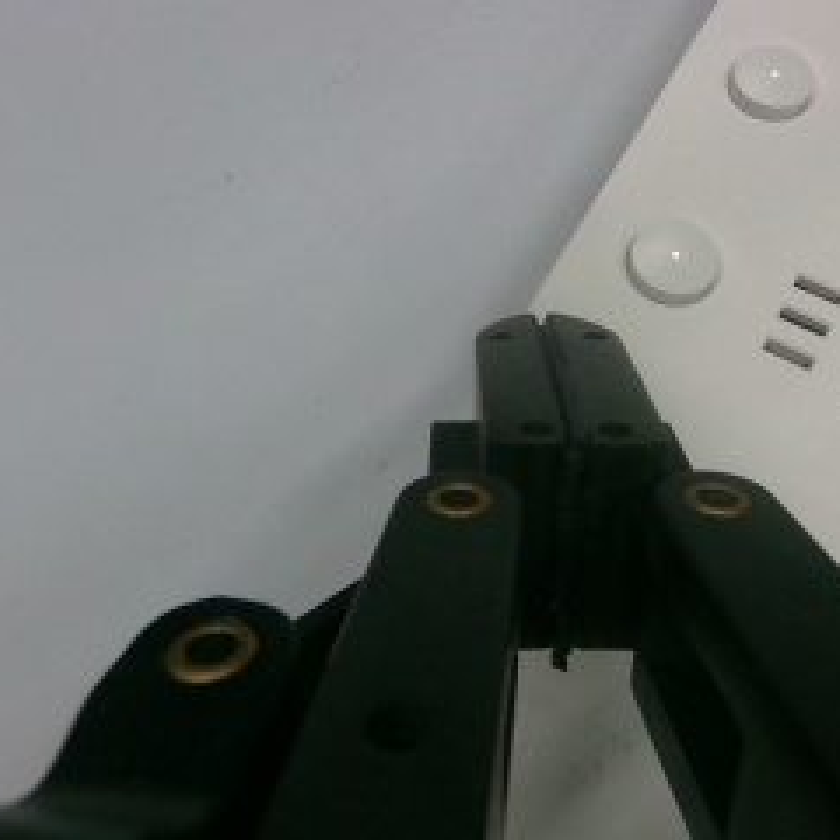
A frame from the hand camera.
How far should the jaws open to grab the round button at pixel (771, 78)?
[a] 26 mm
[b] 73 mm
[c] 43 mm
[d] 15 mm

d

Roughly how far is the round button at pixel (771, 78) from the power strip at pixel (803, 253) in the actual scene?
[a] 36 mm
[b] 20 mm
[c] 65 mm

a

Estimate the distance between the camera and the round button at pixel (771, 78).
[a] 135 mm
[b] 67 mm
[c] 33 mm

a

